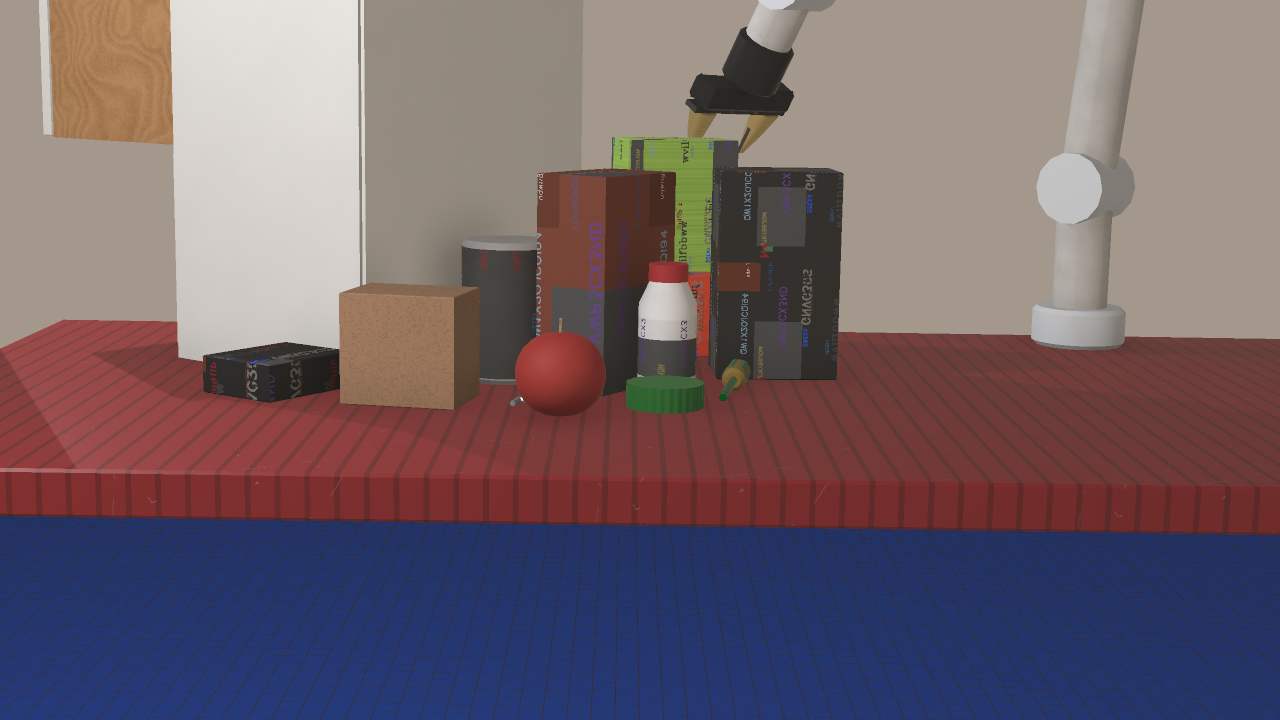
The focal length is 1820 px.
Check whether the distance from the camera to the bottle at pixel [667, 323] exceeds 300 cm. Answer: No
farther from camera: the box at pixel [409, 345] than the spot at pixel [694, 278]? Answer: No
I need the actual distance from the box at pixel [409, 345] to the bottle at pixel [667, 323], not the on-screen one. Answer in cm. Answer: Somewhere around 19 cm.
The cap at pixel [665, 394]: more than 90 cm from the lens or not? Answer: Yes
Could you estimate how far the spot at pixel [1083, 542] is from the camera in cm? Answer: 422 cm from the camera.
Please estimate how far the cap at pixel [665, 394] lies from the spot at pixel [804, 325]. Answer in cm. Answer: Somewhere around 19 cm.
Based on this photo, what's the distance between the spot at pixel [285, 246] and the spot at pixel [634, 534] in cm? Answer: Looks like 286 cm.
